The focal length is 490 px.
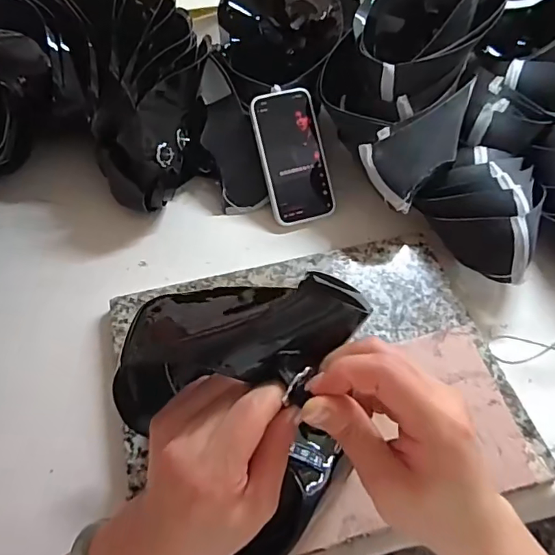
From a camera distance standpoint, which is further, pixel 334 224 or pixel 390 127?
pixel 334 224

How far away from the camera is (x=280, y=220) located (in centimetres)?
62.7

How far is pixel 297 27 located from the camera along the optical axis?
2.185ft

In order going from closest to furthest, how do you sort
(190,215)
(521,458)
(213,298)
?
(213,298) < (521,458) < (190,215)

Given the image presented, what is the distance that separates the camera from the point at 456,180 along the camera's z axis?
1.874ft

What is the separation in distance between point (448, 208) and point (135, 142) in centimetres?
36.3

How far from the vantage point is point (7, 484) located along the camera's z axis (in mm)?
458

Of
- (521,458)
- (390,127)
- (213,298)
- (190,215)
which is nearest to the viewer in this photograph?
(213,298)

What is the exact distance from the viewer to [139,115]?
0.535m

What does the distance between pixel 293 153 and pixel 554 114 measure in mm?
341

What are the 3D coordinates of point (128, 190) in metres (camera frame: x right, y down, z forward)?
(-0.182, -0.110, 0.568)

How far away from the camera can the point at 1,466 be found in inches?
18.20

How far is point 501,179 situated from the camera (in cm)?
54.9

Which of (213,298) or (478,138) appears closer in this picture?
(213,298)

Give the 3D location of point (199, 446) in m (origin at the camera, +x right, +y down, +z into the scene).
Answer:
(-0.041, 0.083, 0.258)

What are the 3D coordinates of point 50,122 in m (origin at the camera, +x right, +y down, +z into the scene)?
(-0.302, -0.209, 0.605)

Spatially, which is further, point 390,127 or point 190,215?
point 190,215

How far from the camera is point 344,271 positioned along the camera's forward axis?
57.5 cm

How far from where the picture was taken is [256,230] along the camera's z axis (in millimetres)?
629

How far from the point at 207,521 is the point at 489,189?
0.453 metres

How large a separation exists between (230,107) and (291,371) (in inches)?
17.20

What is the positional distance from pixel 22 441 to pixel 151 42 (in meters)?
0.448

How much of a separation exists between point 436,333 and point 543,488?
0.162 m
